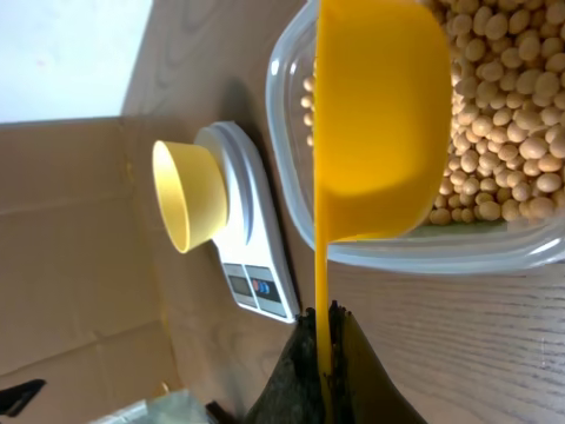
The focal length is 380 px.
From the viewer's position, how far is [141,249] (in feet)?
3.746

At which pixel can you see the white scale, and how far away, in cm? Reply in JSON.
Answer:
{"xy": [251, 265], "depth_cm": 42.1}

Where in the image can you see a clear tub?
(478, 251)

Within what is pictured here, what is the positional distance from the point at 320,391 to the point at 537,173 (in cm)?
10.0

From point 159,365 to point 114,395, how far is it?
12.9cm

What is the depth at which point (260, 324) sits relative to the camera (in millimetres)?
492

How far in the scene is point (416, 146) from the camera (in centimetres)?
9.3

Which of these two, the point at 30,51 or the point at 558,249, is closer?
the point at 558,249

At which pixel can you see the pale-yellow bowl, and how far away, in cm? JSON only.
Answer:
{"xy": [190, 196], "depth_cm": 36.3}

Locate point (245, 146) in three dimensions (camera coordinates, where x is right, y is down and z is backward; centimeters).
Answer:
(-3.5, -6.5, -38.1)

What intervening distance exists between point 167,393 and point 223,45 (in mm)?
1043

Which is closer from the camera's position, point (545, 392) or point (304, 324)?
point (304, 324)

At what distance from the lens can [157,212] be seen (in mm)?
920

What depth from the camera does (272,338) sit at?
0.471 metres

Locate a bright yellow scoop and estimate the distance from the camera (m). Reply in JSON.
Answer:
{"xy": [380, 112], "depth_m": 0.090}

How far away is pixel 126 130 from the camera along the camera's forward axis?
106.5 centimetres

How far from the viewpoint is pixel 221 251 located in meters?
0.496

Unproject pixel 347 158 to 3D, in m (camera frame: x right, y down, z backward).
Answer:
(0.016, -0.013, -0.090)

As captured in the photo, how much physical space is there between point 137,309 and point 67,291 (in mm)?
180

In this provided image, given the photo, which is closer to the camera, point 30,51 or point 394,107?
point 394,107

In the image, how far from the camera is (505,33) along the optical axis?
117mm
